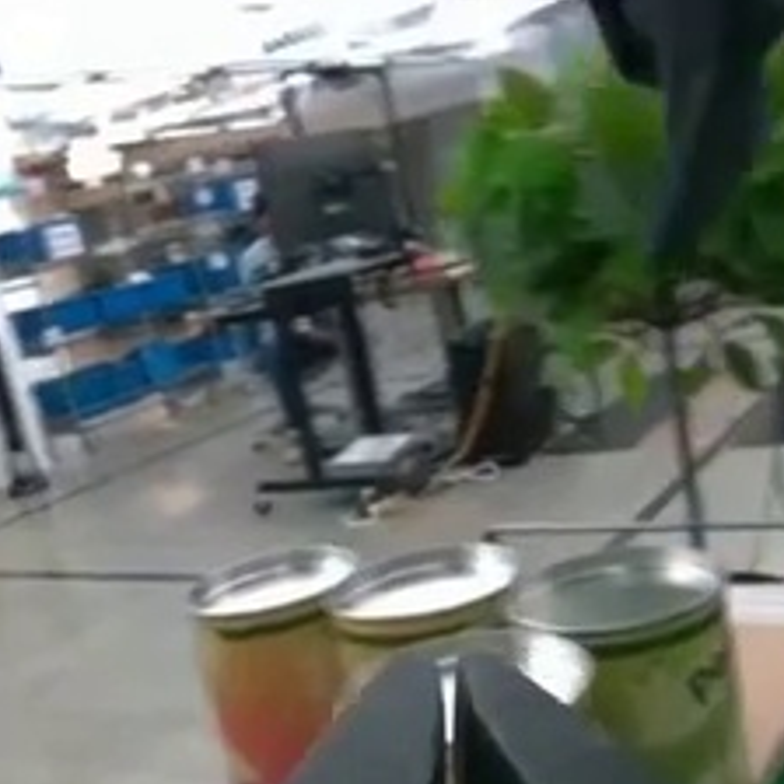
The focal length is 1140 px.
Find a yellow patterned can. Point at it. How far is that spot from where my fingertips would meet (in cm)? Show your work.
Where the fingertips would meet: at (447, 702), depth ≈ 11.0 cm
Yellow patterned can: at (631, 600), depth ≈ 33.4 cm
Forward = object depth − fingertip depth = 33.4 − 11.0 = 22.4 cm
Right of the fingertips ≈ 7.5 cm
Down from the fingertips ≈ 0.9 cm
Straight-line distance = √(forward² + right² + down²) = √(22.4² + 7.5² + 0.9²) = 23.6 cm
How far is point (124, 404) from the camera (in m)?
5.880
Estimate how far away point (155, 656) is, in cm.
341.1
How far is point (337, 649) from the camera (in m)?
0.392
